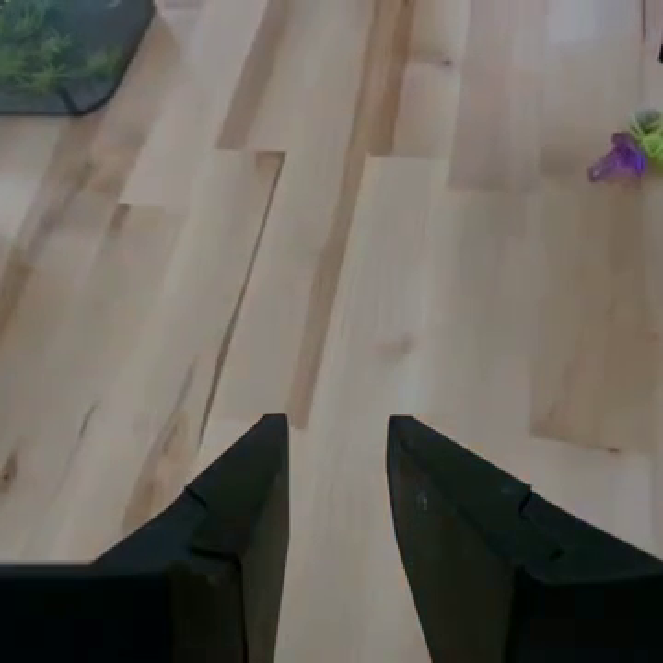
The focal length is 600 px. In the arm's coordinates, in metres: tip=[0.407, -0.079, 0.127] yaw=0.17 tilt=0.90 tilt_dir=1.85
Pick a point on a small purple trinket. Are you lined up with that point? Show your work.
Small purple trinket: at (625, 159)
Where the gripper would land if lowered vertically: (361, 570)
Error right in the image ≈ 0.137 m
Error up in the image ≈ 0.180 m
Image right, in the arm's axes = (cos(yaw), sin(yaw)) = (cos(0.17), sin(0.17)) = (0.986, 0.169)
Image up, in the arm's axes = (-sin(yaw), cos(yaw)) = (-0.169, 0.986)
Move = error right × image right + error up × image up = 0.137 × (0.986, 0.169) + 0.180 × (-0.169, 0.986) = (0.105, 0.201) m
Target = tip + move = (0.407, -0.079) + (0.105, 0.201) = (0.512, 0.122) m
Distance to move = √(0.105² + 0.201²) = 0.227 m
Lined up (within 0.02 m)? 0.227 ≥ 0.02, so no
